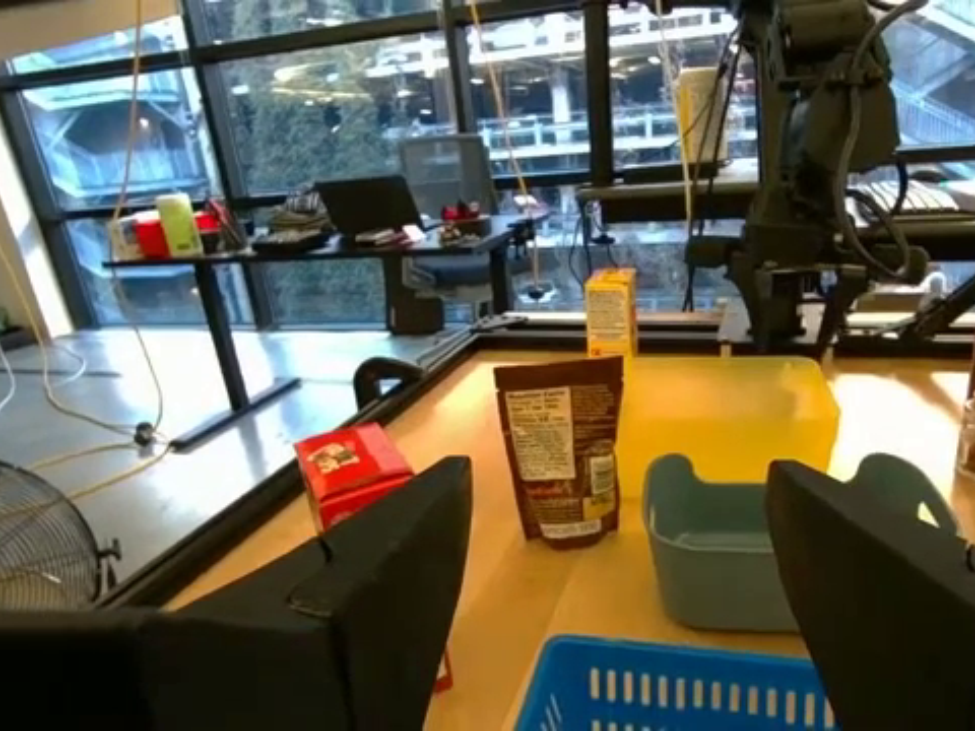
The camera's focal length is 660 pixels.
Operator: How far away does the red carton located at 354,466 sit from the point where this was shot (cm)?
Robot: 29.3 cm
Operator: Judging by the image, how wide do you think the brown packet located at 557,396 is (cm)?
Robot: 6.7 cm
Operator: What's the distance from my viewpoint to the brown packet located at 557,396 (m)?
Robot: 0.402 m
